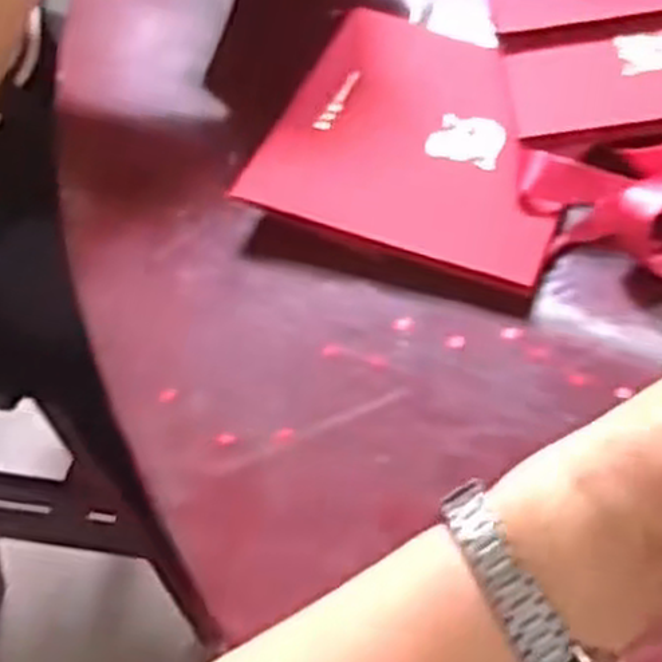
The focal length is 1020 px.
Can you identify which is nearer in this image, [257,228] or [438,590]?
[438,590]

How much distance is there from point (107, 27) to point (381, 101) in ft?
0.619

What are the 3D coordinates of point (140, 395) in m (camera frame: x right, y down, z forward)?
(-0.076, 0.024, 0.429)

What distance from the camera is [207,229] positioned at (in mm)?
473

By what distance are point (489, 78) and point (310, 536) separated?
236mm

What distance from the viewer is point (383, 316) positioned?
434mm

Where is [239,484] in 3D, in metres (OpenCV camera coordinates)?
(-0.034, 0.055, 0.403)

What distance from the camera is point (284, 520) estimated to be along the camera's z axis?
39.1cm

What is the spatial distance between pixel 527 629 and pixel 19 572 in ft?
3.698

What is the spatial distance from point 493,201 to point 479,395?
9.4 centimetres

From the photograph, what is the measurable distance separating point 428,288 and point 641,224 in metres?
0.093

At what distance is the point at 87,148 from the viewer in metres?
0.510

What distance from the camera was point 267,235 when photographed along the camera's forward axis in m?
0.463

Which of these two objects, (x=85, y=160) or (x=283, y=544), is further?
(x=85, y=160)

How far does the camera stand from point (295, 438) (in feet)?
1.349

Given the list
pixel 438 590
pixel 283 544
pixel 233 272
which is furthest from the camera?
pixel 233 272

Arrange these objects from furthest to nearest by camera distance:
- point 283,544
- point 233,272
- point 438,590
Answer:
point 233,272 → point 283,544 → point 438,590

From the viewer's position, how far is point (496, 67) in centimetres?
49.1

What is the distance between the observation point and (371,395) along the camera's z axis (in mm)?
416

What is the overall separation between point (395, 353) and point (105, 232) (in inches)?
5.86

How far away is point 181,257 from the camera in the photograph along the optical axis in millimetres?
465

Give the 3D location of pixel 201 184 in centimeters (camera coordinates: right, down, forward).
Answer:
(-6.2, -7.2, 49.2)
